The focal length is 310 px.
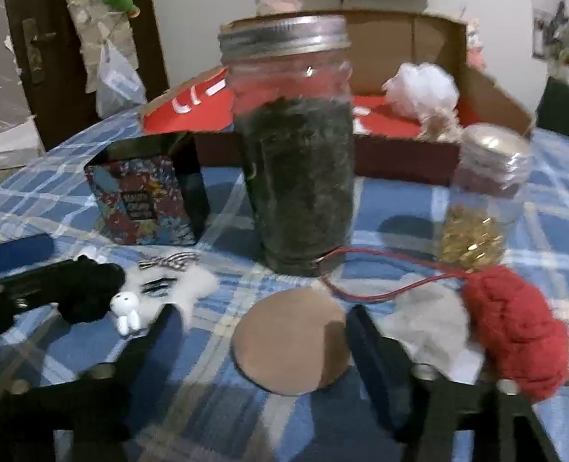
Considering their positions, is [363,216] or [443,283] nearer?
[443,283]

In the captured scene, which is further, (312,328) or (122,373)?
(312,328)

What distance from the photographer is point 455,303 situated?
0.416 ft

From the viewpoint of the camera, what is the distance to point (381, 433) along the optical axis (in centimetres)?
9.6

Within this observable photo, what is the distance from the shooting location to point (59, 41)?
0.745m

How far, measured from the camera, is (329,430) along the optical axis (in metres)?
0.100

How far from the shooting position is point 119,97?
0.981 m

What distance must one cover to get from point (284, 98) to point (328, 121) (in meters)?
0.021

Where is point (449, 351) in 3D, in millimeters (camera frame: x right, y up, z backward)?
(72, -51, -111)

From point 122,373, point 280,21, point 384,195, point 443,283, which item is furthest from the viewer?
point 384,195

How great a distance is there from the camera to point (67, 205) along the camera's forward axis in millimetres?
258

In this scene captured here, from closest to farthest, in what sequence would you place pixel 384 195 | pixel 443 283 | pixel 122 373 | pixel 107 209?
pixel 122 373, pixel 443 283, pixel 107 209, pixel 384 195

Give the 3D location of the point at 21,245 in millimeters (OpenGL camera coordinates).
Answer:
(-159, -9, -136)

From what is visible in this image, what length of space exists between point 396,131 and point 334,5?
3.415 feet

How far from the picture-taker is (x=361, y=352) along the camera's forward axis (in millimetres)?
97

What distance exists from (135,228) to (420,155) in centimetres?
21.0

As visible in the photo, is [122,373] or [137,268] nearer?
[122,373]

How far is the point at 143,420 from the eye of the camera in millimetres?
66

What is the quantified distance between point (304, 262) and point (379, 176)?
0.114 m

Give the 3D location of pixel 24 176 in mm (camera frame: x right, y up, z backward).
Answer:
(-416, 90, -357)

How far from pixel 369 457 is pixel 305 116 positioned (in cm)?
13.4

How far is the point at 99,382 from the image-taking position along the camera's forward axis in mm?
65

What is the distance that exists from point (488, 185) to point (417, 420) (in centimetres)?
11.0
